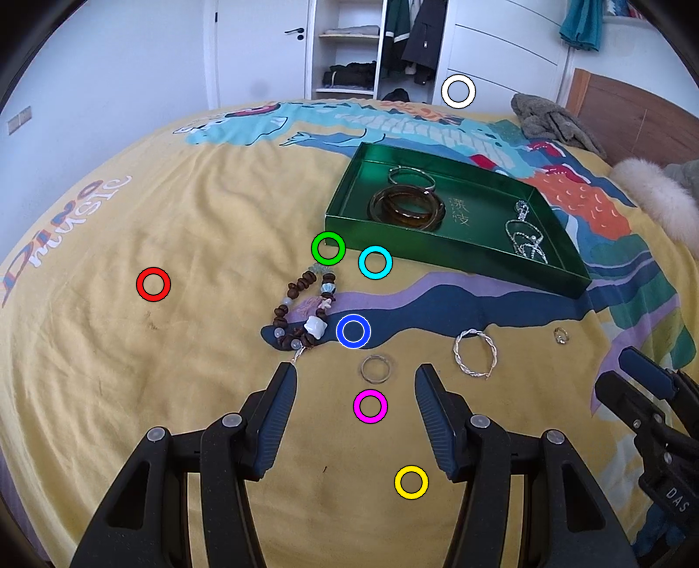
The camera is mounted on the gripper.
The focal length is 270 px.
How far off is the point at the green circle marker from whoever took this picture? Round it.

~10in

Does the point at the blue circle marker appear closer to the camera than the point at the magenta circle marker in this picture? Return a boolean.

false

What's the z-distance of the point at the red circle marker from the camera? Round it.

~8in

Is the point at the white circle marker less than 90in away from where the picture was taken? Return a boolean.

true

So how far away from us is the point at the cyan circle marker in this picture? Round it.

~10in

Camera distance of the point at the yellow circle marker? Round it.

~5in

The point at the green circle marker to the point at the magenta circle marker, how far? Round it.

~6in

